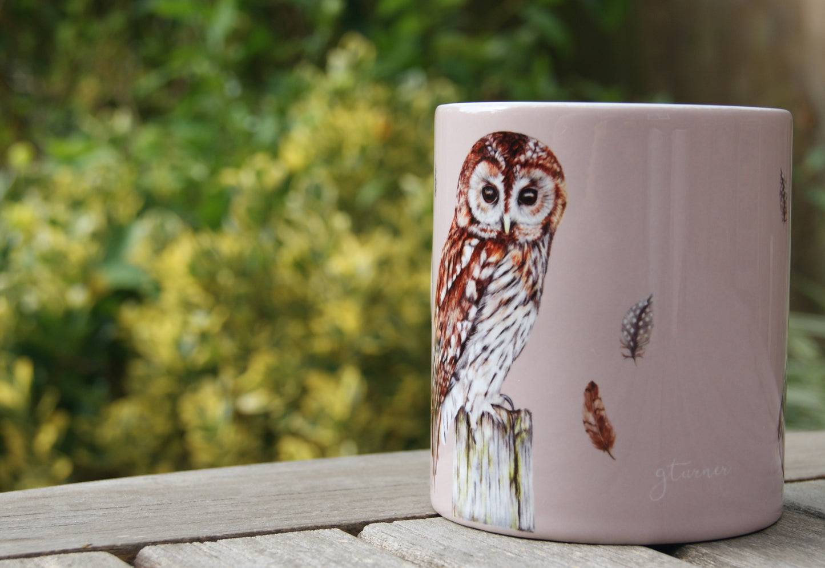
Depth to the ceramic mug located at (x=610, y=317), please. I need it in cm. 30.2 centimetres
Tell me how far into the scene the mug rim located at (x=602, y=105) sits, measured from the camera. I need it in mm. 301 millimetres
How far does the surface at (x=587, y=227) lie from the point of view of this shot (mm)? 302 millimetres
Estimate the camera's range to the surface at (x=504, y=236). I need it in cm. 31.4 centimetres
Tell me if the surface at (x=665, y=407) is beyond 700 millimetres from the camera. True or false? false
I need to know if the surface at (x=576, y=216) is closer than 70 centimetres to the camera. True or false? true
